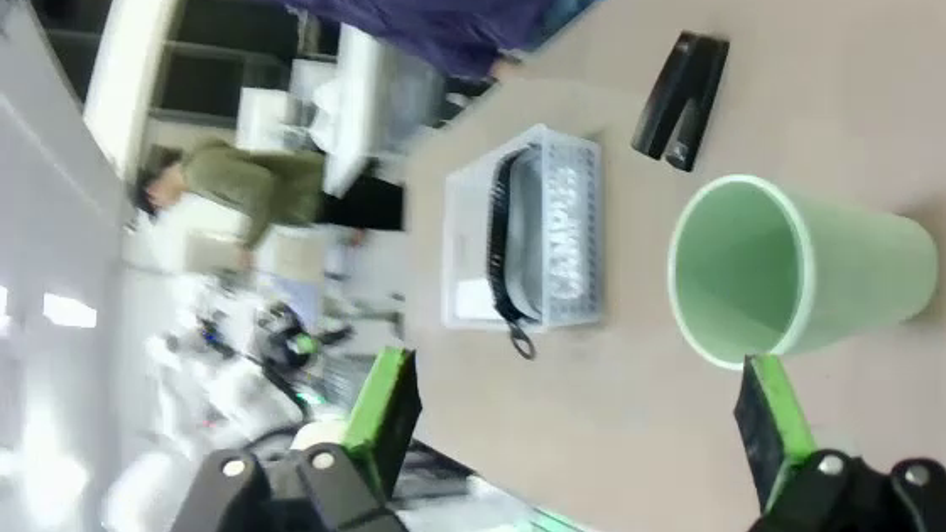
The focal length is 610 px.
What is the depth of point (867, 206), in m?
0.365
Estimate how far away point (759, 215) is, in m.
0.311
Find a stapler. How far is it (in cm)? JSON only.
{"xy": [679, 102], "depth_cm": 49.7}
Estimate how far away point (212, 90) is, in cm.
464.2
